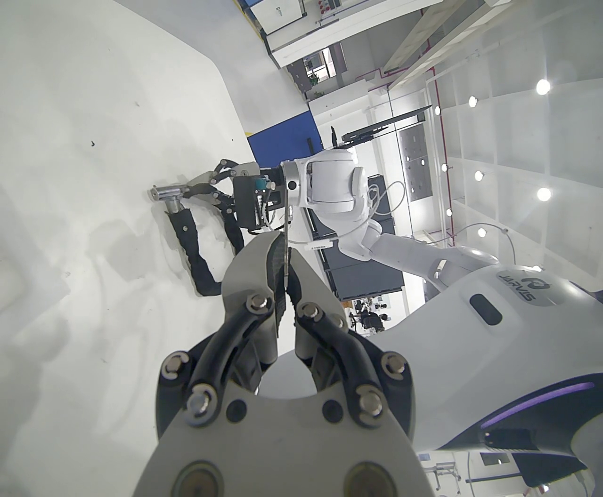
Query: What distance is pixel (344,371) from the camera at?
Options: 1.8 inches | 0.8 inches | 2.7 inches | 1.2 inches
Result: 2.7 inches
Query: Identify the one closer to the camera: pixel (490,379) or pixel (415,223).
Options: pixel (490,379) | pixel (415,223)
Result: pixel (490,379)
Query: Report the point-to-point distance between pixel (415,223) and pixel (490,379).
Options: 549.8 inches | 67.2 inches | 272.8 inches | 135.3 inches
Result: 272.8 inches
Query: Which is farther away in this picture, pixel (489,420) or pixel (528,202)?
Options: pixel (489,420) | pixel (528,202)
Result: pixel (528,202)
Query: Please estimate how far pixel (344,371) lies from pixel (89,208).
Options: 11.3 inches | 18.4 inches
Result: 11.3 inches
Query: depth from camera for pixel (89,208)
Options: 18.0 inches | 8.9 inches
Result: 8.9 inches
